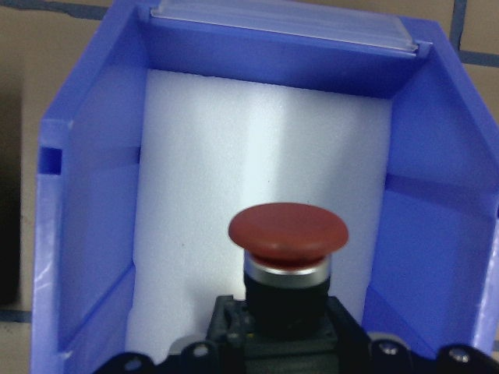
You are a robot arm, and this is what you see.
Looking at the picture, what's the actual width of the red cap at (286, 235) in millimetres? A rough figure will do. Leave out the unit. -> 44
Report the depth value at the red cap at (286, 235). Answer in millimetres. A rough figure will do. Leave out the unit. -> 127
